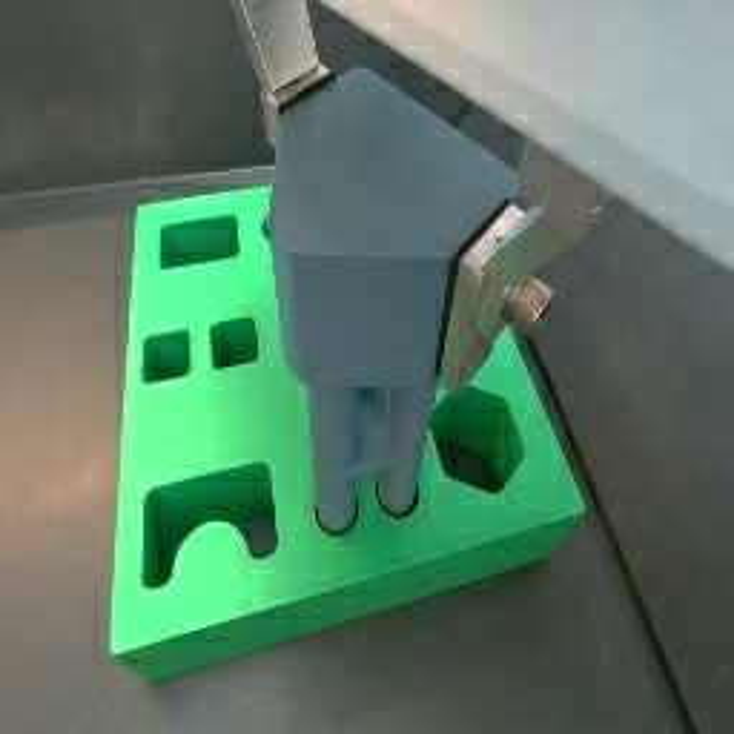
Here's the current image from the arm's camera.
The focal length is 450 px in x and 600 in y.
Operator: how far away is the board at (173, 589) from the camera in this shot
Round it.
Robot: about 20 centimetres
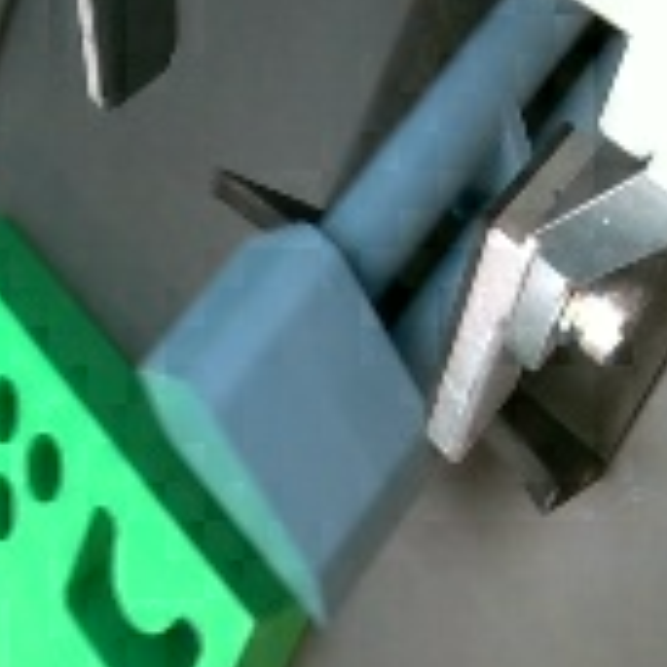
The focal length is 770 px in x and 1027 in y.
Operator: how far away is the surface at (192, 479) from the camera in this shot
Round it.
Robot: about 30 centimetres
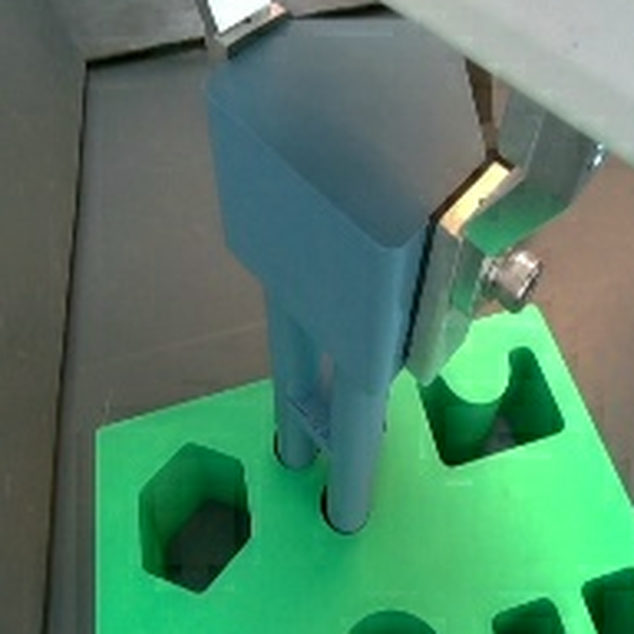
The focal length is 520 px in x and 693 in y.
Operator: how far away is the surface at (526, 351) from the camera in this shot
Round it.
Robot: about 26 centimetres
